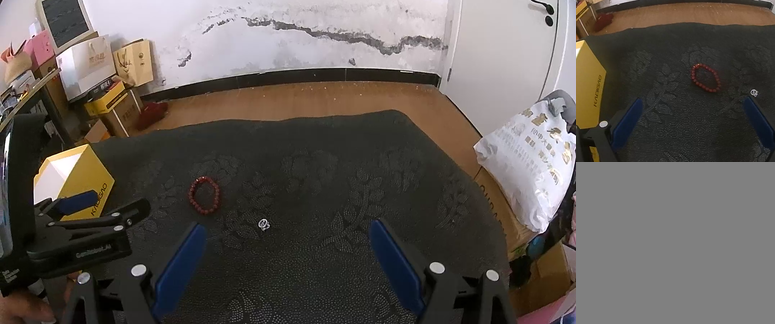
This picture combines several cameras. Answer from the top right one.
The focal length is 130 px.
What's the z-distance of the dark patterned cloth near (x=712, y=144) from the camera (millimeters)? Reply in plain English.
The camera is separated from the dark patterned cloth near (x=712, y=144) by 190 millimeters.
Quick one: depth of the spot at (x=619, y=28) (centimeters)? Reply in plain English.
The spot at (x=619, y=28) sits 112.5 centimeters from the camera.
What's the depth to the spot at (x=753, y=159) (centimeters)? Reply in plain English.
Seen from the camera, the spot at (x=753, y=159) lies at a depth of 16.0 centimeters.
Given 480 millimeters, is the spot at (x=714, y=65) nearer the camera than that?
yes
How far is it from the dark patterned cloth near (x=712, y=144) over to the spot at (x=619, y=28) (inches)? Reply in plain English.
The spot at (x=619, y=28) lies at a distance from the dark patterned cloth near (x=712, y=144) of about 51.2 inches.
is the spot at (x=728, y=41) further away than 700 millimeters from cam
no
